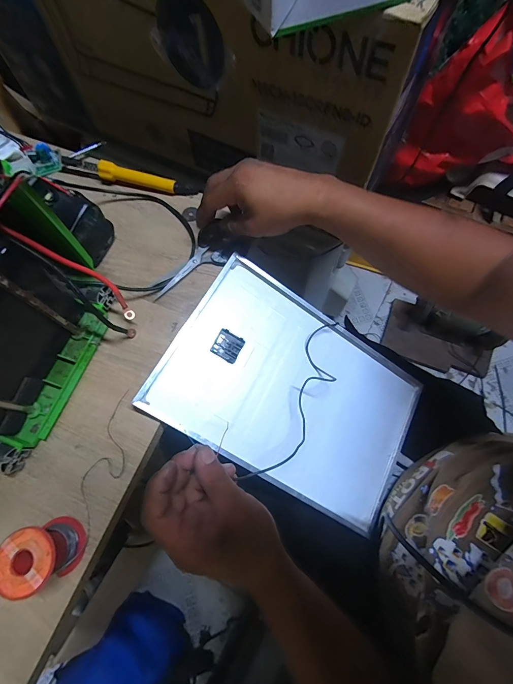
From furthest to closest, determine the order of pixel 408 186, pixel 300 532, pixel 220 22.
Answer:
pixel 408 186 > pixel 220 22 > pixel 300 532

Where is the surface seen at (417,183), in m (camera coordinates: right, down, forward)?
(0.448, -0.443, 0.863)

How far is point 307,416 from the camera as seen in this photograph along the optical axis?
42.0cm

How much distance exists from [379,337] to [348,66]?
93.0 cm

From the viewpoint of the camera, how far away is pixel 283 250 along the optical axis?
73.9 cm

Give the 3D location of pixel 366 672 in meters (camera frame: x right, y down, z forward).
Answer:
(0.100, 0.300, 0.282)

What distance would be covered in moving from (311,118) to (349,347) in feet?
1.13

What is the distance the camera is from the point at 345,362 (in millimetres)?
450

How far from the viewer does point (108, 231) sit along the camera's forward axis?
17.01 inches

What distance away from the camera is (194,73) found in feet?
1.62

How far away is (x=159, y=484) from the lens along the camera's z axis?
0.25 meters

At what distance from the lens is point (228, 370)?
395mm

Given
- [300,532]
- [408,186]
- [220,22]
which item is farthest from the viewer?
[408,186]

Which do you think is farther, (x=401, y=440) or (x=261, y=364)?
(x=401, y=440)

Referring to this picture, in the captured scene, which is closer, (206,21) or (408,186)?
(206,21)

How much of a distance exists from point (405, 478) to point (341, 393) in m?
0.14

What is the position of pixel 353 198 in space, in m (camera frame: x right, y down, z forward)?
(0.106, -0.157, 0.338)

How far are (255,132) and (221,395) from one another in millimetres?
450

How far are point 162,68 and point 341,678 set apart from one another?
2.702 ft

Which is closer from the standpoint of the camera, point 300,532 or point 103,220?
point 300,532

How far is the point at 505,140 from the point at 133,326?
0.91 m

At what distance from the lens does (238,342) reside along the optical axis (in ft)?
1.31

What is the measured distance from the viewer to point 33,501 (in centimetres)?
33.3
